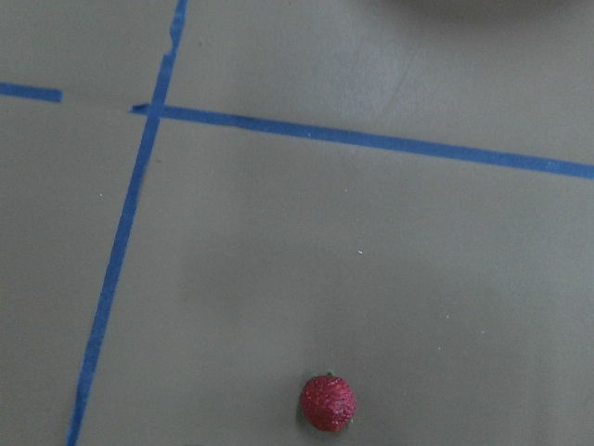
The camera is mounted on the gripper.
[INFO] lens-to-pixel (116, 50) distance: 31.9 centimetres
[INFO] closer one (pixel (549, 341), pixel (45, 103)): Pixel (549, 341)
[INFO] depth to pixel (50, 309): 28.4 centimetres
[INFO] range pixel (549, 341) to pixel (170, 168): 27.3 centimetres
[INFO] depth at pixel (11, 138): 30.9 centimetres
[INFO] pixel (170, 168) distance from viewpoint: 30.0 centimetres
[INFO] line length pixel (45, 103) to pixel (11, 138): 3.5 centimetres
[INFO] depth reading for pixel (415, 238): 28.4 centimetres
